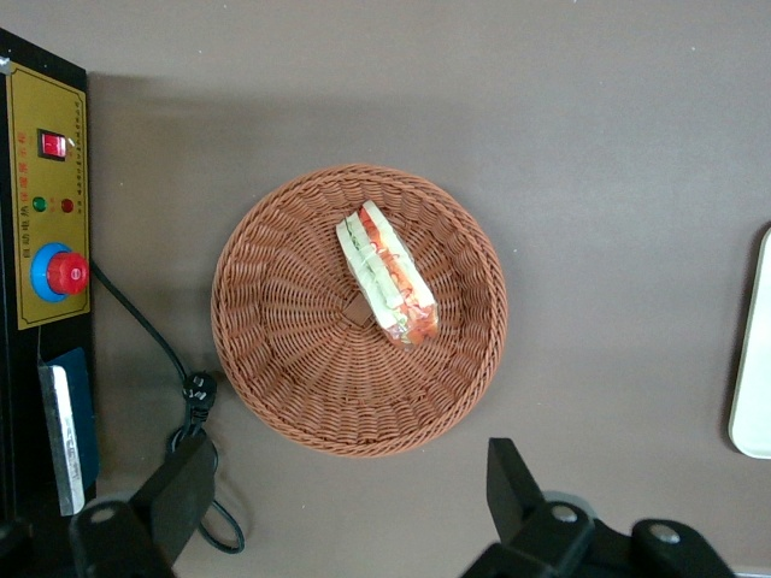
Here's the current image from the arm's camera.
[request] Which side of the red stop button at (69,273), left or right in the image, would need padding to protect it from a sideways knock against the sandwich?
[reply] Right
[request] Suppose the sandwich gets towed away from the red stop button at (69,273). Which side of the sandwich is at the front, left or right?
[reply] Right
